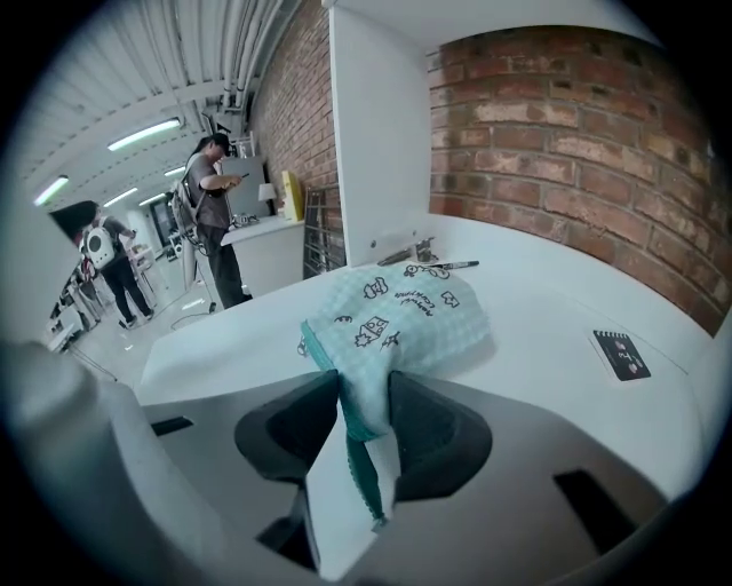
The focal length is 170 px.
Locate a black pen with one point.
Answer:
(448, 266)

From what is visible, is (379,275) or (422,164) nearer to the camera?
(379,275)

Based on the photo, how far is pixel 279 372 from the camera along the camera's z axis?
0.143m

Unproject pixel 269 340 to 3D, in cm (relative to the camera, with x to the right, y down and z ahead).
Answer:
(-10.9, 5.8, 17.8)

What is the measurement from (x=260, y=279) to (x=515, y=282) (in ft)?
3.952

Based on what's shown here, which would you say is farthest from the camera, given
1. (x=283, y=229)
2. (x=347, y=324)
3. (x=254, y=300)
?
(x=283, y=229)

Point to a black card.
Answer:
(623, 353)

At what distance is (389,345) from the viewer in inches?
4.44

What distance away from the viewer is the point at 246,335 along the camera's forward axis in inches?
7.27

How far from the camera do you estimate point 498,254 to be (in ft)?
0.932

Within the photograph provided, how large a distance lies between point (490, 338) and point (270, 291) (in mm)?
1200

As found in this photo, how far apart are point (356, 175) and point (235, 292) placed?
56.40 inches

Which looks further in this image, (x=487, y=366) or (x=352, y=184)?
(x=352, y=184)

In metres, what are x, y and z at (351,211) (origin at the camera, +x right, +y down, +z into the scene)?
(-0.024, -0.134, 0.280)

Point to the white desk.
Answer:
[549, 309]

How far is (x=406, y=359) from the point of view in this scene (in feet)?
0.367

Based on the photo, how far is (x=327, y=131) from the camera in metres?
0.664

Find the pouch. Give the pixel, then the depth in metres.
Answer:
(403, 323), 0.122 metres

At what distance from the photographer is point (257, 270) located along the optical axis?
0.979 metres

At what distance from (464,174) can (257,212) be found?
7.186 ft

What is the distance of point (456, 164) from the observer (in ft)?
1.131
